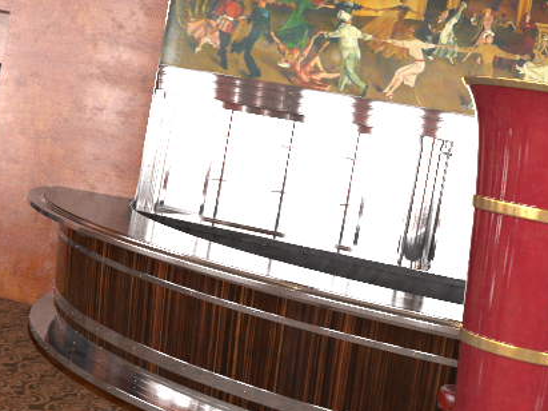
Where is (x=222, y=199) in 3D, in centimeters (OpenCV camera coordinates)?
(-45, -5, 1014)

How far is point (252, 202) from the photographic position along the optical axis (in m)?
10.1

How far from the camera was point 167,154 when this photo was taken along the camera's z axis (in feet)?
33.8

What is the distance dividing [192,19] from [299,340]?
4.13 meters

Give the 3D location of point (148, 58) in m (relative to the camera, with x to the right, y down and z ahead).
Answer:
(-1.07, -1.26, 10.03)

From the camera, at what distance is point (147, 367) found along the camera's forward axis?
7.45m

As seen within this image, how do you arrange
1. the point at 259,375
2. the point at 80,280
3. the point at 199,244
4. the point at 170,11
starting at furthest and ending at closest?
the point at 170,11 > the point at 80,280 > the point at 199,244 > the point at 259,375

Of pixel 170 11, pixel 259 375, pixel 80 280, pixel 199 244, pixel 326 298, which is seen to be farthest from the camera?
pixel 170 11

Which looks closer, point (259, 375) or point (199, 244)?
point (259, 375)

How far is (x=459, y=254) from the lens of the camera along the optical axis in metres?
9.49

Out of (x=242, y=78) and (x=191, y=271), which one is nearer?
(x=191, y=271)

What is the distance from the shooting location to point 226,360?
275 inches

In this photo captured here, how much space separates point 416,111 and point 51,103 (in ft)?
10.3

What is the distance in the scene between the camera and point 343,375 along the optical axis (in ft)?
21.6

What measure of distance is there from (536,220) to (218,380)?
527 centimetres

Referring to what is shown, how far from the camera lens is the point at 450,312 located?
6.44 m

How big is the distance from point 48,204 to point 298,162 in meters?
2.33

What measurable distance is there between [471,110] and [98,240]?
10.4 ft

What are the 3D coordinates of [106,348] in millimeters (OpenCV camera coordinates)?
(-1108, 943, 7835)

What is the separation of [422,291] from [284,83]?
6.75 ft

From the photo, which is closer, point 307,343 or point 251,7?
point 307,343

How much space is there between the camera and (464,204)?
9480 mm

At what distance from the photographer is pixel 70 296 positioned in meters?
8.45
